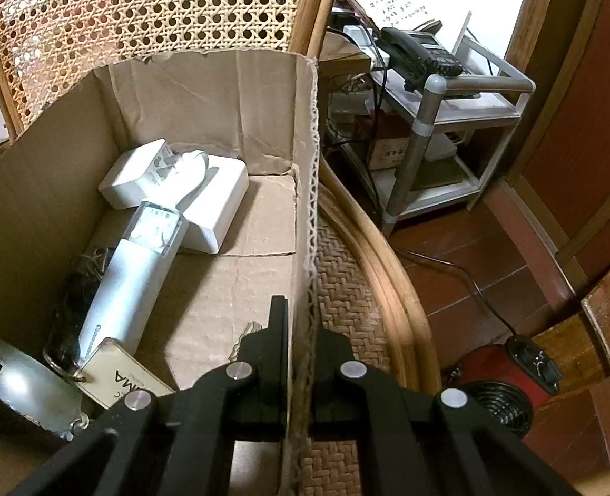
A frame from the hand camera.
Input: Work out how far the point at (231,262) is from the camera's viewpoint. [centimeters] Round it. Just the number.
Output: 20
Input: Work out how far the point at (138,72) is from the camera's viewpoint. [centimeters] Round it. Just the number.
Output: 18
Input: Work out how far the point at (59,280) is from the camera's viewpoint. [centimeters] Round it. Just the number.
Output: 17
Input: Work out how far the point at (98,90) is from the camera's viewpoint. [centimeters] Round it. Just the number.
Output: 18
